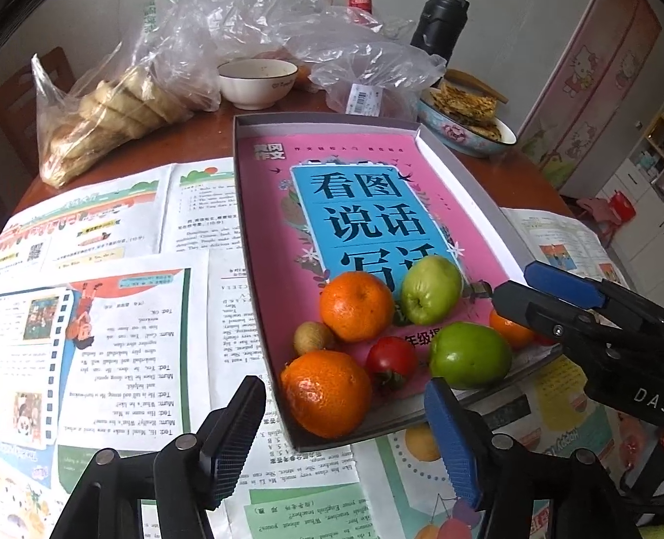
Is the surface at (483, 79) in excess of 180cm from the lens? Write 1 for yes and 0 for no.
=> 0
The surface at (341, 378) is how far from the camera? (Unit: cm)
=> 12.2
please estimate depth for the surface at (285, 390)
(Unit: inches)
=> 4.9
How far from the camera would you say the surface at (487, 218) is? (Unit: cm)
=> 26.6
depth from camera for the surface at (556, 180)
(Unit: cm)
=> 178.4
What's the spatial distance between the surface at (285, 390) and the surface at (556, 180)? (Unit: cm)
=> 252.5
